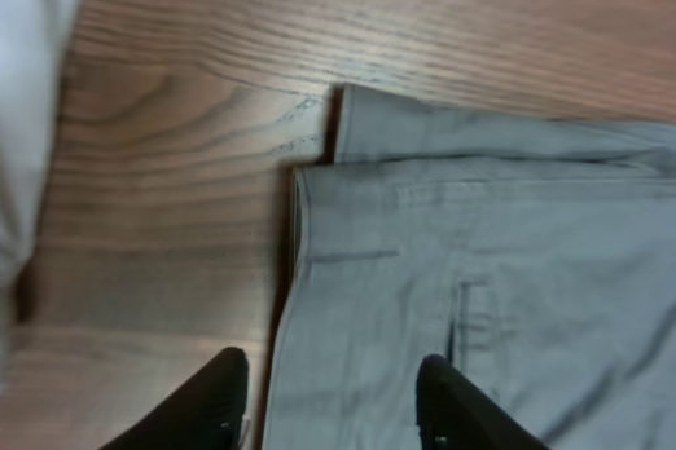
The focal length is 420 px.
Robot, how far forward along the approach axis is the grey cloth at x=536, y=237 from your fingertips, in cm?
Around 13.1 centimeters.
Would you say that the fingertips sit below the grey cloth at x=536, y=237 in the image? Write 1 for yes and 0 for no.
1.
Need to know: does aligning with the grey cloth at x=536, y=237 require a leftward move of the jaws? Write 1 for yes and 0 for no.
0
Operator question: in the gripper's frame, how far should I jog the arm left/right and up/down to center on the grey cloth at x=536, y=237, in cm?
11.0 centimeters to the right, 3.6 centimeters down.
